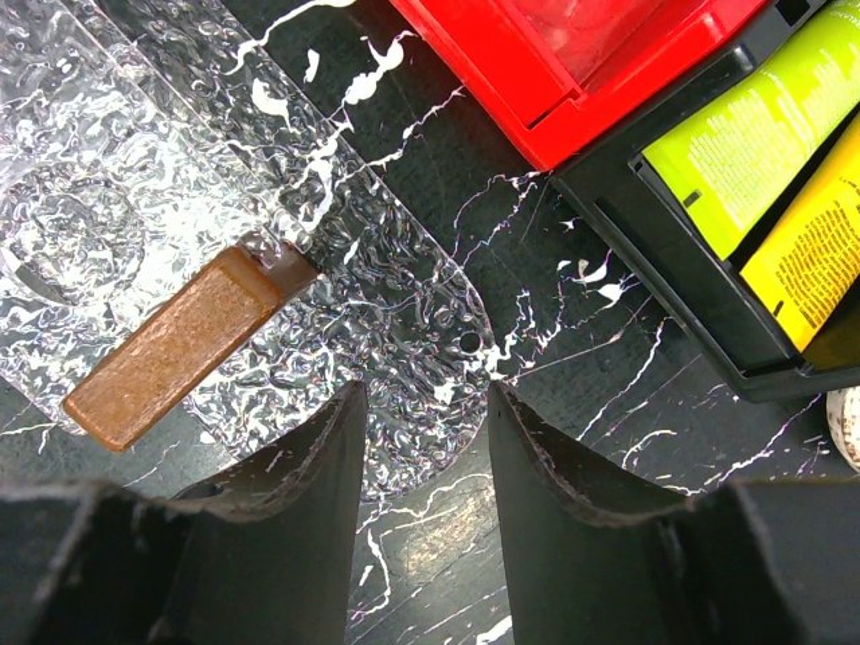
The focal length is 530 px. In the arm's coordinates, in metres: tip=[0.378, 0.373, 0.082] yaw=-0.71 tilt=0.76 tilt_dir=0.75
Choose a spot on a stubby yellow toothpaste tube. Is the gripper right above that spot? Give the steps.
Stubby yellow toothpaste tube: at (804, 268)
Going straight down, the gripper lands at: (414, 356)
Gap right in the picture ≈ 0.133 m
Gap up in the picture ≈ 0.035 m
Picture right, in the arm's axes = (cos(yaw), sin(yaw)) = (cos(-0.71), sin(-0.71)) = (0.758, -0.652)
Picture up, in the arm's axes = (-sin(yaw), cos(yaw)) = (0.652, 0.758)
Move = gap right × picture right + gap up × picture up = 0.133 × (0.758, -0.652) + 0.035 × (0.652, 0.758) = (0.124, -0.060) m
New position = tip + move = (0.378, 0.373) + (0.124, -0.060) = (0.502, 0.313) m
Length of the move = √(0.124² + (-0.060)²) = 0.138 m
Lined up (within 0.02 m)? 0.138 ≥ 0.02, so no
